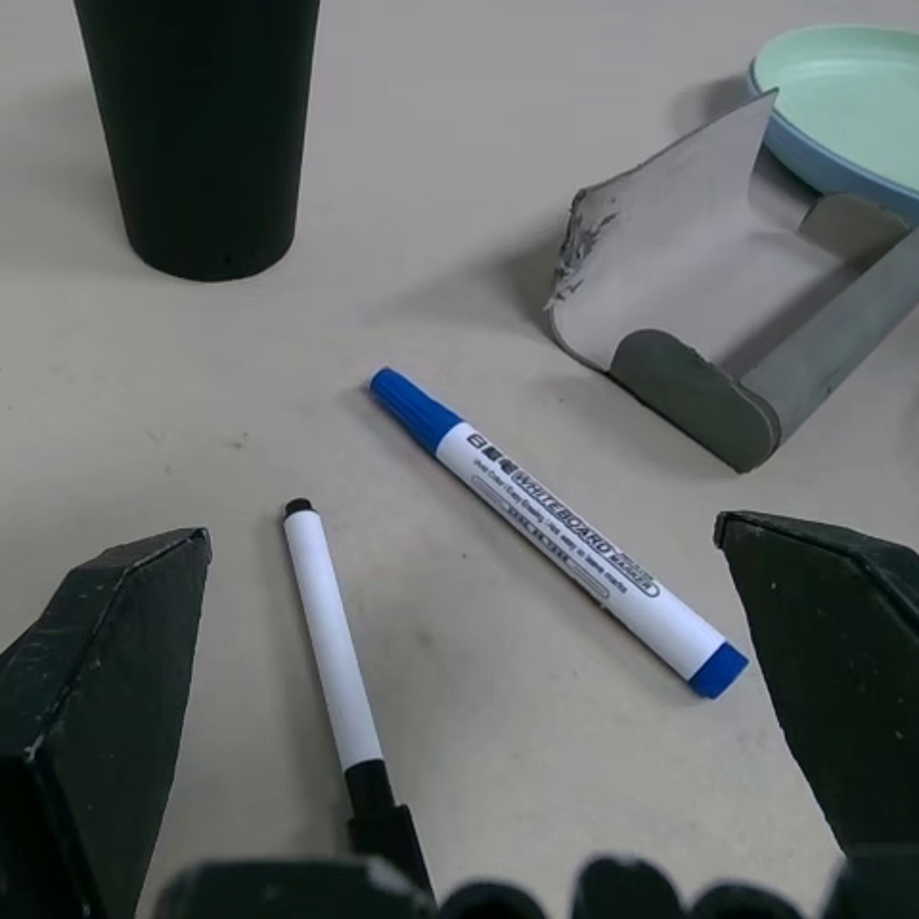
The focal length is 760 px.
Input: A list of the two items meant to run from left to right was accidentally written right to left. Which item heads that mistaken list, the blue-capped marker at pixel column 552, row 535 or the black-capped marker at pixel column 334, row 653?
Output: the blue-capped marker
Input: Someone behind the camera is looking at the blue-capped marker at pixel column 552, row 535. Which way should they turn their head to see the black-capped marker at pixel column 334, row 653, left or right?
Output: left
